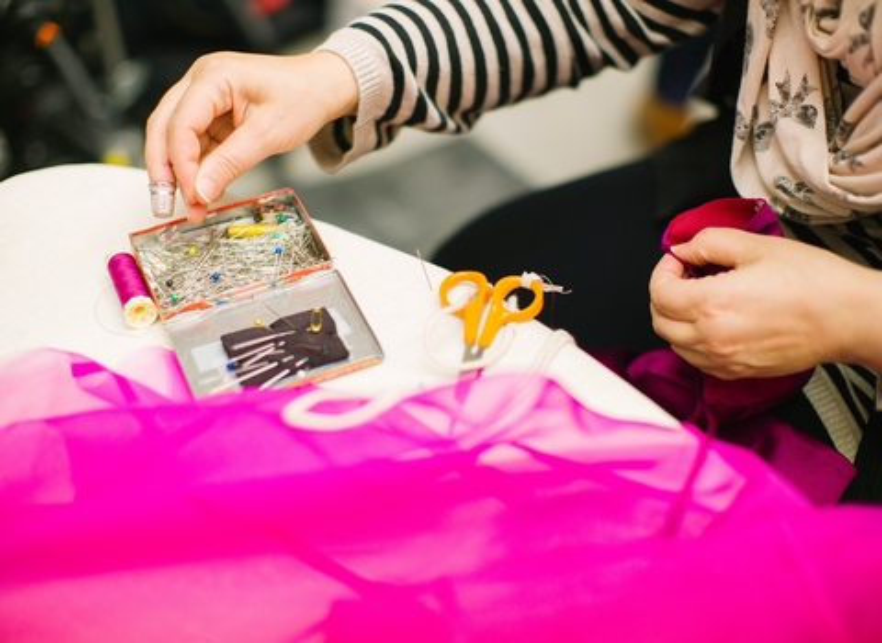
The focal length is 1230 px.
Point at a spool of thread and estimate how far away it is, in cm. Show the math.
Pixel: (131, 291)
Edge pixels: (116, 252), (146, 326)
Size in pixels = √((146 − 116)² + (326 − 252)²) = 80 px
True size ≈ 5.4 cm
Depth = focal length × true size / size in pixels = 1230 × 5.4 / 80 = 83.0 cm
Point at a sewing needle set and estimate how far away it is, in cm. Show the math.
Pixel: (245, 293)
Edge pixels: (131, 245), (381, 351)
Size in pixels = √((381 − 131)² + (351 − 245)²) = 272 px
True size ≈ 18.8 cm
Depth = focal length × true size / size in pixels = 1230 × 18.8 / 272 = 85.0 cm
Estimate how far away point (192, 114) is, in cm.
87.3
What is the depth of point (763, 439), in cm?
85.5
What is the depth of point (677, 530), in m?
0.725
